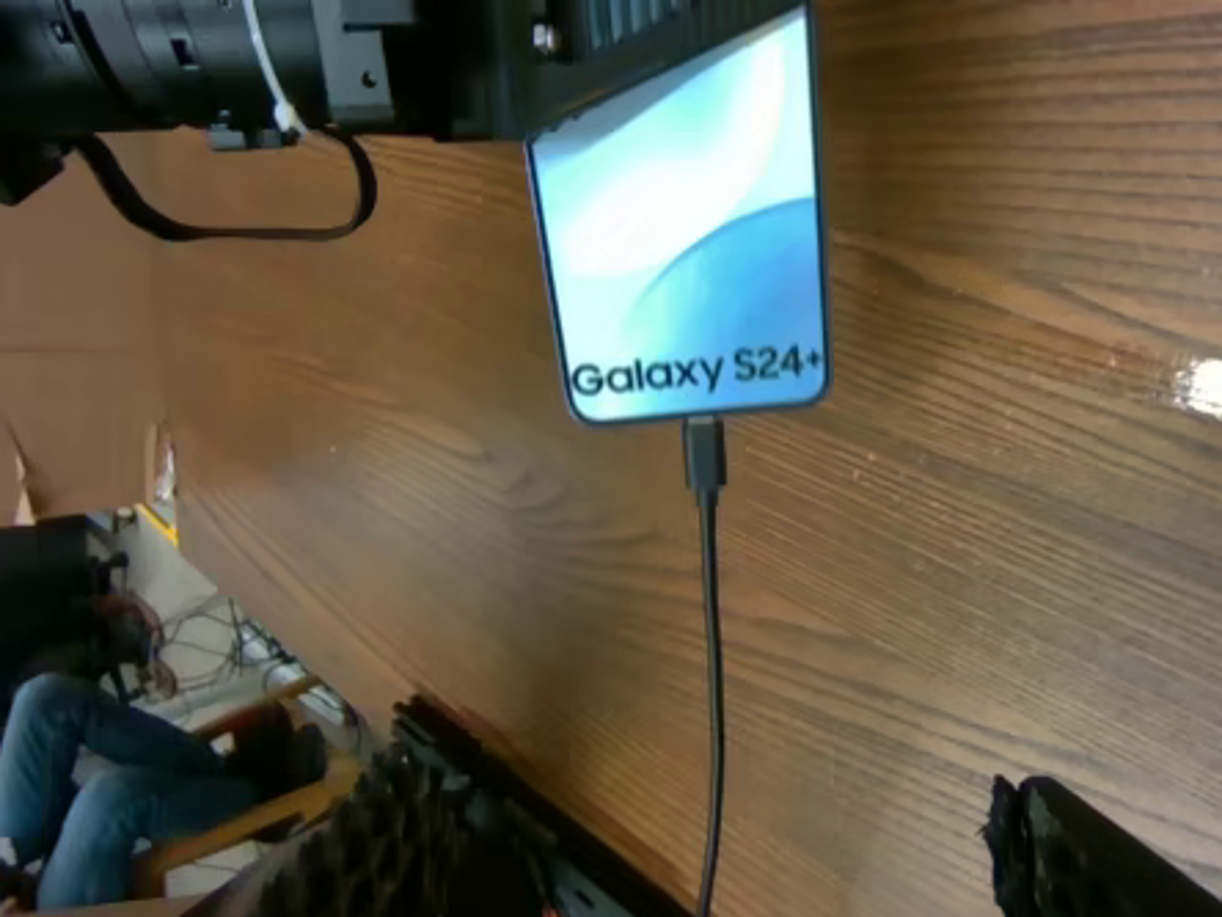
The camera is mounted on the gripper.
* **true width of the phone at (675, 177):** 7.2 centimeters
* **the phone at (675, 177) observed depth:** 22.7 centimeters
